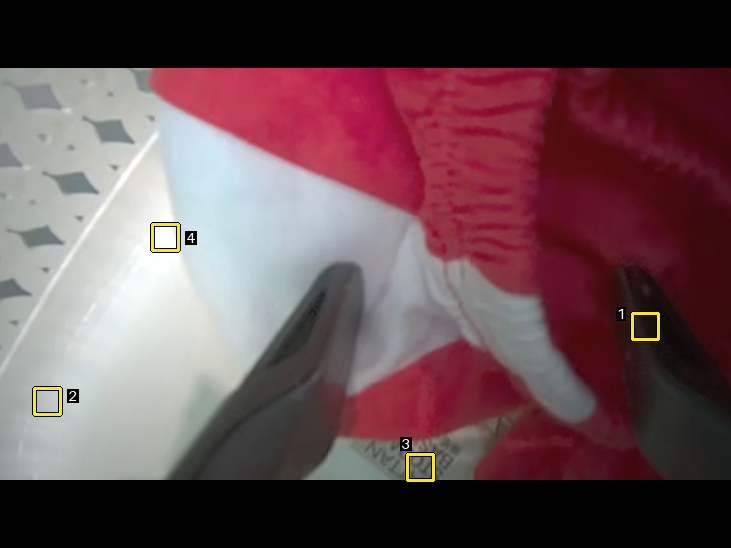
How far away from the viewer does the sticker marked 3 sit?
Roughly 14.4 cm.
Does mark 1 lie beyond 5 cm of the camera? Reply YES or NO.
YES
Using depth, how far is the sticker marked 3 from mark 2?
Looks like 8.3 cm.
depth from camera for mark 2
Depth: 14.9 cm.
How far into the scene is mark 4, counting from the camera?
It's roughly 14.8 cm from the lens.
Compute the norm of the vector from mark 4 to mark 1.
Straight line: 10.6 cm.
